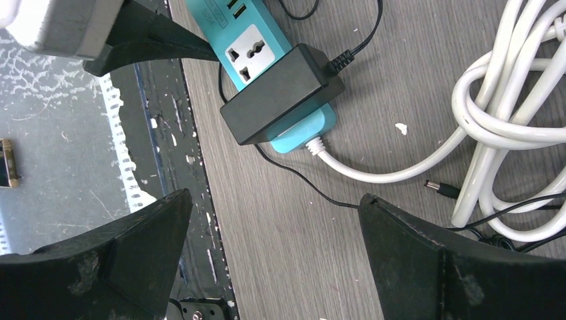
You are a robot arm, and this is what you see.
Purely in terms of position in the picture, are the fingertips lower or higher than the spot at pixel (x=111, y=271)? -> Higher
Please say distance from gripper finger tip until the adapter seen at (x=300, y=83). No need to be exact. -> 7 centimetres
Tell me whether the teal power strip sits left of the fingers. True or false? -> True
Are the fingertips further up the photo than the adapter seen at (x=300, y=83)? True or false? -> False
